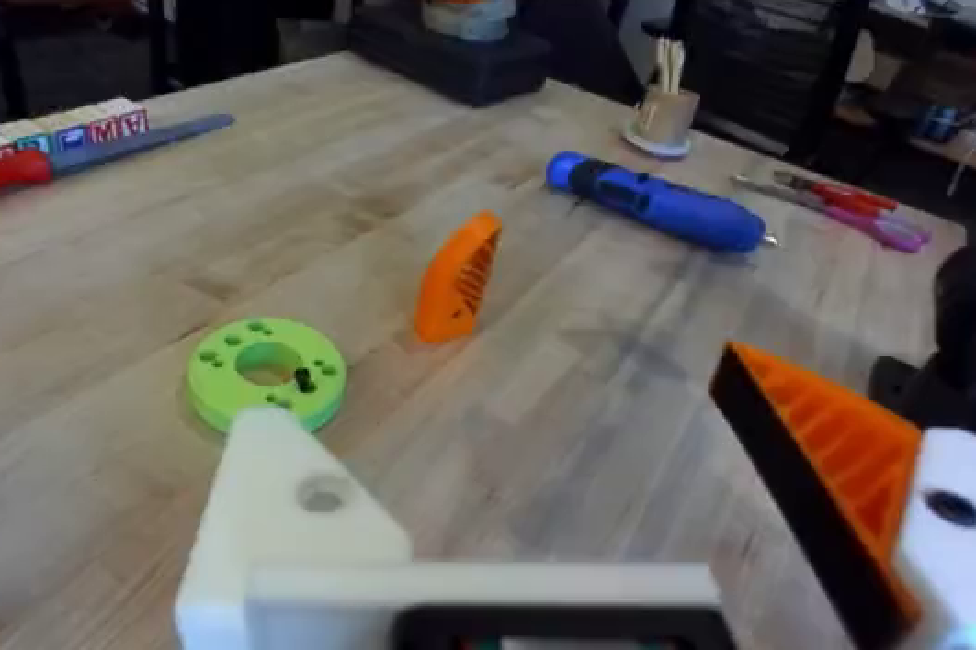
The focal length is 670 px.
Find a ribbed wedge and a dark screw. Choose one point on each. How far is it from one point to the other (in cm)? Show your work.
Ribbed wedge: at (458, 280), depth ≈ 42.6 cm
Dark screw: at (307, 379), depth ≈ 37.6 cm
Difference in the image plane ≈ 10.6 cm
Depth difference = 42.6 − 37.6 = 5.0 cm
Distance = √(difference in the image plane² + depth difference²) = √(10.6² + 5.0²) = 11.7 cm
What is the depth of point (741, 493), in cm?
39.0
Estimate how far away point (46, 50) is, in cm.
271.0
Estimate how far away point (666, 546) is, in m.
0.351
